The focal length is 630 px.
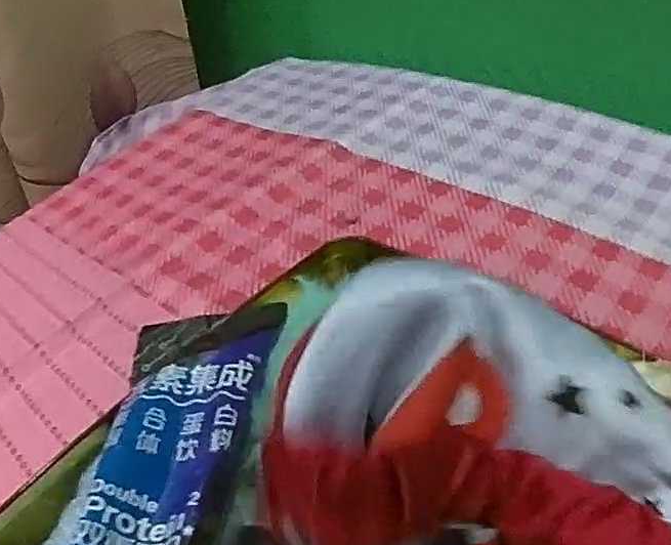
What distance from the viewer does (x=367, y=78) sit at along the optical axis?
0.491 meters

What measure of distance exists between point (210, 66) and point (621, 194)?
0.501 m

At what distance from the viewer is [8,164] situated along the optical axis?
1.789ft

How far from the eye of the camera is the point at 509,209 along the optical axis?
1.065ft

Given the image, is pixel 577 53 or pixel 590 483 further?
pixel 577 53

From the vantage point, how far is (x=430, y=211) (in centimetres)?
33.3

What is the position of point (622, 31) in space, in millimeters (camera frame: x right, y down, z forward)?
(181, -163, 358)

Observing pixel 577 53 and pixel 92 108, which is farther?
pixel 92 108

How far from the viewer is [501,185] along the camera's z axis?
1.123 ft

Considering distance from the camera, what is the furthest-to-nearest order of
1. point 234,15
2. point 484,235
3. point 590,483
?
point 234,15 > point 484,235 > point 590,483

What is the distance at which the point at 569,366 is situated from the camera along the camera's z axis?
12.5cm

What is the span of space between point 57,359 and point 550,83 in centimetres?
35.9

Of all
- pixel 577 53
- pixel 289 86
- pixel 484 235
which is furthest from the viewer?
pixel 289 86

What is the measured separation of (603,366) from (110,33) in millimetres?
572

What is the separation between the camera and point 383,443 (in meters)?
0.112

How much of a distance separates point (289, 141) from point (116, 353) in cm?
20.1

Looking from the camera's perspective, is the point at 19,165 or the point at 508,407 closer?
the point at 508,407

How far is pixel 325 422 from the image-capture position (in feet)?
0.357

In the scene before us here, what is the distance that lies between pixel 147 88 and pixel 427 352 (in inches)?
22.41

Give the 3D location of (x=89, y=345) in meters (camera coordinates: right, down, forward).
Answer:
(-0.120, 0.033, 0.290)

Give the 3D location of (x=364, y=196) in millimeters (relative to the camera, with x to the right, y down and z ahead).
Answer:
(16, -43, 354)

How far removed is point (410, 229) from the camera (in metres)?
0.321

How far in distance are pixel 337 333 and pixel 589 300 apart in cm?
18.3
